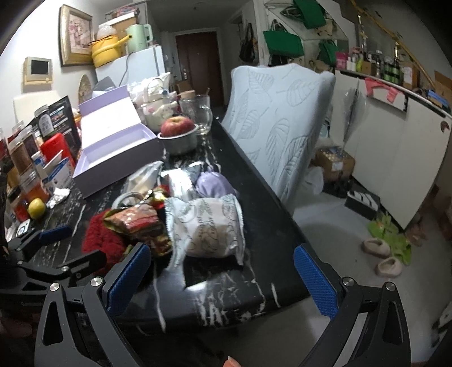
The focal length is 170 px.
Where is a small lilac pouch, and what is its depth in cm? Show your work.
Location: (211, 184)
Edge pixels: (196, 184), (230, 184)
Apparent span = 230 - 196 = 34 px
Physical span ≈ 4.6 cm
Distance = focal length * physical span / apparent span = 170 * 4.6 / 34 = 23.0 cm
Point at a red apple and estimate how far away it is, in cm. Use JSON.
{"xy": [178, 125], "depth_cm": 34.0}
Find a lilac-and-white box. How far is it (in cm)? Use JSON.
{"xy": [116, 144], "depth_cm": 47.7}
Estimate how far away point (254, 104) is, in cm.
50.6
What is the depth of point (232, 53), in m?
2.592
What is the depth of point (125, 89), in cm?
53.7
